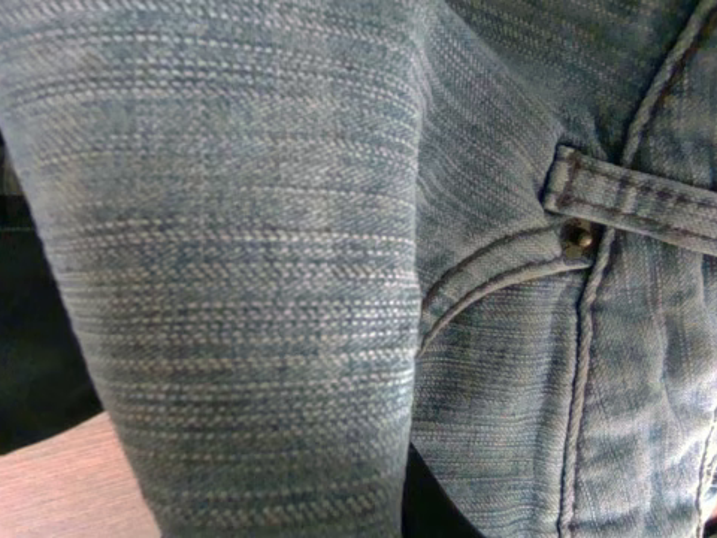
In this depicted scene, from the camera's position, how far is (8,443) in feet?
0.541

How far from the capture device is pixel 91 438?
0.707 ft

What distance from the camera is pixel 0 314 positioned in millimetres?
143

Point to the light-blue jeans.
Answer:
[296, 256]

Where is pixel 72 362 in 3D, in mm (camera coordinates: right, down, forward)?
(-98, 32, 160)

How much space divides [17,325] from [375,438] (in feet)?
0.440

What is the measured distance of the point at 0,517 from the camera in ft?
0.692

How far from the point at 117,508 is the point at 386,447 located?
0.726 feet

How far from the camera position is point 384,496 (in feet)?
0.229

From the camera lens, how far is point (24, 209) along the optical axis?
12.8 cm

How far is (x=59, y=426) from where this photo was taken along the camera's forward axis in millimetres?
171

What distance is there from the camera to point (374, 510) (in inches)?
2.70

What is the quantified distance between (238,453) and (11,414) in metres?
0.144

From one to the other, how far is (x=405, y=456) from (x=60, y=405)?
0.147 metres

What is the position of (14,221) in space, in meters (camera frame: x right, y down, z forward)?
(-0.096, -0.013, 0.128)
